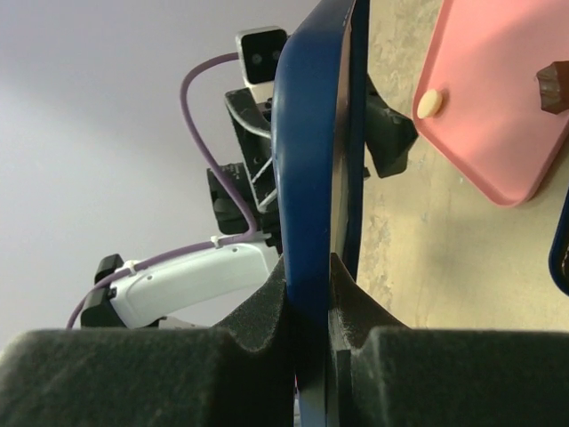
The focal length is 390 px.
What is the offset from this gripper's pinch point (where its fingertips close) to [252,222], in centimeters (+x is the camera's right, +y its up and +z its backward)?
(-4.2, 0.8, -24.5)

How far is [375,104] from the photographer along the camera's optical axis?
0.925 ft

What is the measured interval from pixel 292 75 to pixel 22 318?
85.0 cm

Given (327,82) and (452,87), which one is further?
(452,87)

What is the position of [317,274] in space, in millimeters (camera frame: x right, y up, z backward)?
(8, -14, -89)

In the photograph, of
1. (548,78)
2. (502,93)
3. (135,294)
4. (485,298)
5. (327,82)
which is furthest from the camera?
(135,294)

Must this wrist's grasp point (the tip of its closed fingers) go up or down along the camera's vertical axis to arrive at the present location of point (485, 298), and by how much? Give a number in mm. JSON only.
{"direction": "down", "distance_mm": 68}

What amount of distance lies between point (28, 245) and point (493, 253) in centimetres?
76.6

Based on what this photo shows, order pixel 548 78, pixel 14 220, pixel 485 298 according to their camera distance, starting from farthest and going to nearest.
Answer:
pixel 14 220
pixel 485 298
pixel 548 78

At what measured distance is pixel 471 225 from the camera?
0.392 meters

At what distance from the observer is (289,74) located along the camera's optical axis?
0.079 metres

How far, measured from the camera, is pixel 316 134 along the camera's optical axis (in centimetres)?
7.7

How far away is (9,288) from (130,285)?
18.68 inches

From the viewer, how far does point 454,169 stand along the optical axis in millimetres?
417

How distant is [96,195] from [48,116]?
0.159 m

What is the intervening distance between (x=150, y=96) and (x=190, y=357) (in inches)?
31.32

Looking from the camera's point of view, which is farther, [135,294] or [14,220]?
[14,220]

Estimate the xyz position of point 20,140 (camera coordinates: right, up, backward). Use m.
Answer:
(-0.465, 0.128, -0.717)

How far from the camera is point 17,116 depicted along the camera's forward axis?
713 millimetres

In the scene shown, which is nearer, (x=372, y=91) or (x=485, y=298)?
(x=372, y=91)

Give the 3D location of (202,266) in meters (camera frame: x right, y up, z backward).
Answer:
(-0.086, -0.056, -0.415)

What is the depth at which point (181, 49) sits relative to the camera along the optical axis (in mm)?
758

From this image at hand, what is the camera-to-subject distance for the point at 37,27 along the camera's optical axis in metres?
0.708

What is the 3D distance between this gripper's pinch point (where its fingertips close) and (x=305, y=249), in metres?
0.063

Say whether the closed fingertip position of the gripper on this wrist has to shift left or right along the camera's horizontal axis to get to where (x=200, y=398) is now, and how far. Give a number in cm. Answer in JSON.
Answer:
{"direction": "left", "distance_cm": 1.7}

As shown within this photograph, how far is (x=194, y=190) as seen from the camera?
2.569 feet

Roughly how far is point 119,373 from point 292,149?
0.055 metres
